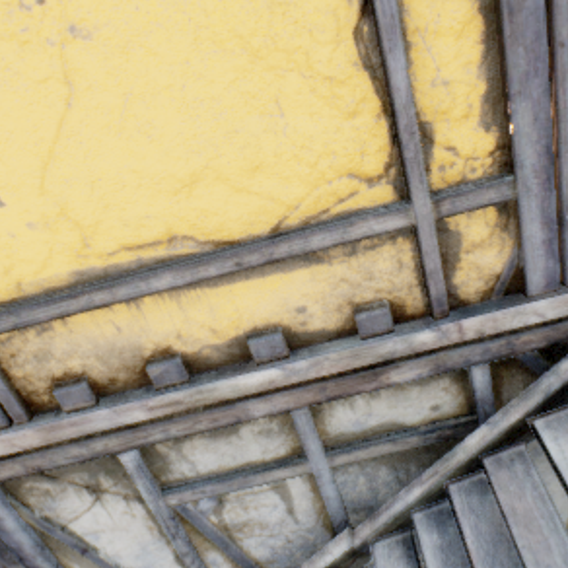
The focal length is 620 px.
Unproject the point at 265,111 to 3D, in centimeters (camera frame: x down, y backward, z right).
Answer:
(-57, -197, -6)

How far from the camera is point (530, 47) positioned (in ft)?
6.13

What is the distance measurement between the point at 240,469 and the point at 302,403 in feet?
1.75

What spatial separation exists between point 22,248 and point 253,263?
0.83 meters

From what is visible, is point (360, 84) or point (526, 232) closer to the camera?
point (360, 84)

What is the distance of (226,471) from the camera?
3.01 metres

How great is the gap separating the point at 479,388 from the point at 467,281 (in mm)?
533

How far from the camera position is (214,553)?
339 centimetres

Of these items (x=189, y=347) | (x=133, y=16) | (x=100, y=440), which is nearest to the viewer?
(x=133, y=16)

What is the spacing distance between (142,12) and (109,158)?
51 centimetres

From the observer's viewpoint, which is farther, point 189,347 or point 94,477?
point 94,477

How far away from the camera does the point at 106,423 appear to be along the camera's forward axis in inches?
107

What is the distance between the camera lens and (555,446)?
2.54m

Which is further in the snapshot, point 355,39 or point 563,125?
point 563,125

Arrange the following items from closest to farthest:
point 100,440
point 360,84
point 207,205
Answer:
point 360,84 → point 207,205 → point 100,440

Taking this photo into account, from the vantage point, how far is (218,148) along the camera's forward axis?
2044mm

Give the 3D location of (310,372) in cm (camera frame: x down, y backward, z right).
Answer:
(34, -263, 11)

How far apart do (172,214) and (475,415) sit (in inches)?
64.7

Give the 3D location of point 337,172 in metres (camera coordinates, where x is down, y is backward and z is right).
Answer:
(-0.40, -2.13, 0.19)

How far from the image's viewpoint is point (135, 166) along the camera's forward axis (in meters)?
2.06

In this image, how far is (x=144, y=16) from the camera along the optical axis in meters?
1.76

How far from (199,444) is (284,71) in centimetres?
172

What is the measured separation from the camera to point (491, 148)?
6.95ft
